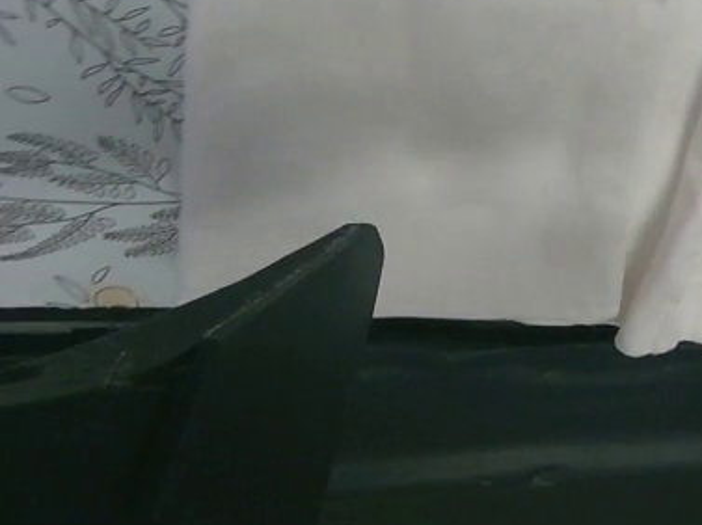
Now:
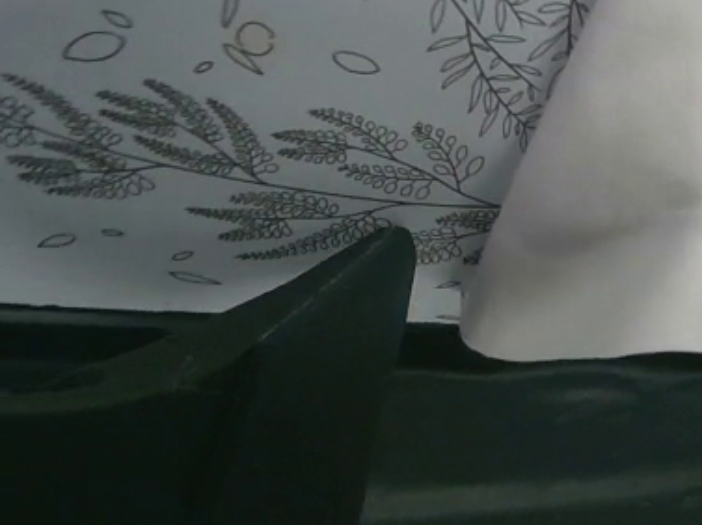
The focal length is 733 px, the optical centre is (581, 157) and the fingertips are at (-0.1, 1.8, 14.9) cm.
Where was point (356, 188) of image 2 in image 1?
[71, 195]
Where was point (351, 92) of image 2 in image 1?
[33, 117]
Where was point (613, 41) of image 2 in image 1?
[209, 47]
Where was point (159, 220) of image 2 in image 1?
out of view
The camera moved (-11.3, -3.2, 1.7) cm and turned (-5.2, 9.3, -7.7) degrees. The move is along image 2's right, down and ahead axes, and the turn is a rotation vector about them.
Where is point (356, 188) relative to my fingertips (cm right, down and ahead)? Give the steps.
Same point in image 1: (71, 195)
Lens distortion: small
Corrected for the turn = (71, 195) rotated by (5.2, -9.3, 7.7) degrees = (-128, 41)
Parallax in x = -128 − 356 = -484 px
Pixels from centre = -128 − 581 = -709 px
Depth = (focal length × move right − pixels from centre × move ahead) ÷ parallax = (733 × (-11.3) − (-709) × 1.7) ÷ (-484) = (-8282.9 − (-1205.3)) ÷ (-484) = -7077.6 ÷ (-484) = 14.6 cm
Right of the camera = (x − centre x) × depth ÷ focal length = (356 − 581) × 14.6 ÷ 733 = -4.5 cm
Down from the camera = (y − centre y) × depth ÷ focal length = (188 − 157) × 14.6 ÷ 733 = 0.6 cm
From the fingertips = (right, down, depth) − fingertips = (-4.5, 0.6, 14.6) − (-0.1, 1.8, 14.9) = (-4.4, -1.2, -0.3) cm
Would the fingertips close on that exact spot? maybe
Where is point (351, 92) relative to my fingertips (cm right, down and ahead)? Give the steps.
Same point in image 1: (33, 117)
Lens distortion: small
Corrected for the turn = (33, 117) rotated by (5.2, -9.3, 7.7) degrees = (-173, -57)
Parallax in x = -173 − 351 = -524 px
Pixels from centre = -173 − 581 = -754 px
Depth = (focal length × move right − pixels from centre × move ahead) ÷ parallax = (733 × (-11.3) − (-754) × 1.7) ÷ (-524) = (-8282.9 − (-1281.8)) ÷ (-524) = -7001.1 ÷ (-524) = 13.4 cm
Right of the camera = (x − centre x) × depth ÷ focal length = (351 − 581) × 13.4 ÷ 733 = -4.2 cm
Down from the camera = (y − centre y) × depth ÷ focal length = (92 − 157) × 13.4 ÷ 733 = -1.2 cm
From the fingertips = (right, down, depth) − fingertips = (-4.2, -1.2, 13.4) − (-0.1, 1.8, 14.9) = (-4.1, -3.0, -1.5) cm
Would the fingertips close on that exact spot? no
